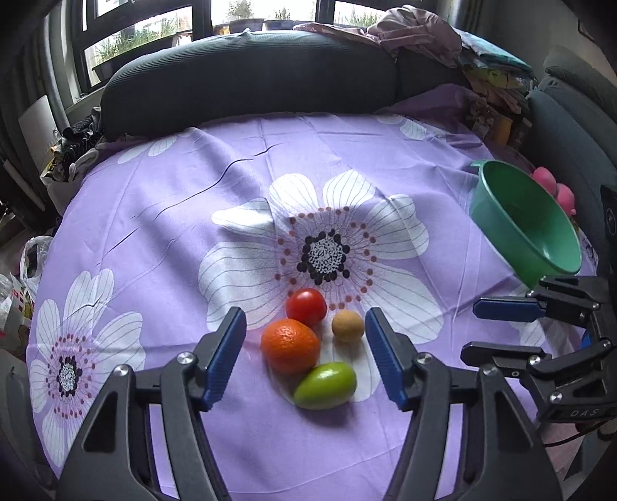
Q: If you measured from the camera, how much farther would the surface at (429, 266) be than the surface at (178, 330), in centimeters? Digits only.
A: 5.5
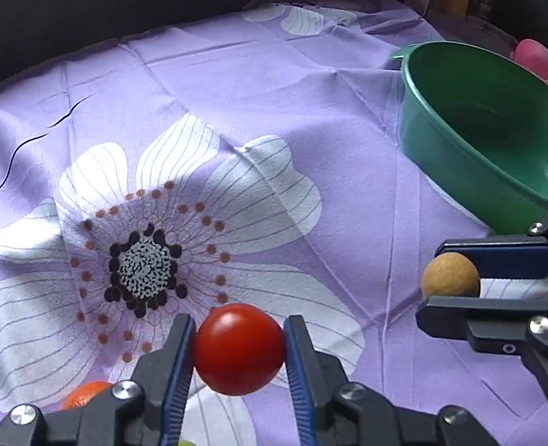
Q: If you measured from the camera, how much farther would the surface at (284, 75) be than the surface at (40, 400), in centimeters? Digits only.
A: 21.0
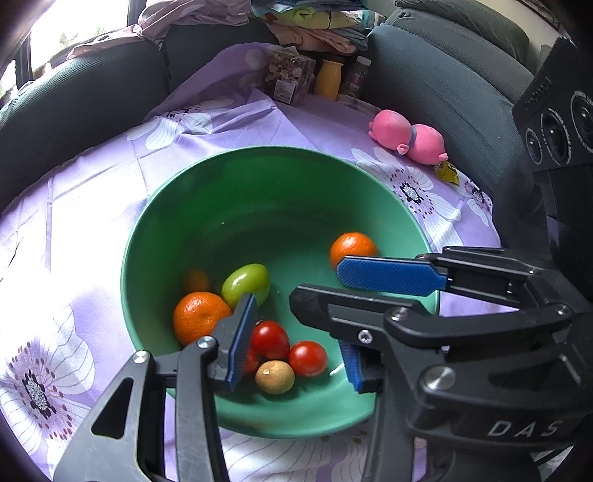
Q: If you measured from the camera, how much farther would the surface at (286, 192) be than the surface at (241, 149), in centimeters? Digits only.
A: 3.6
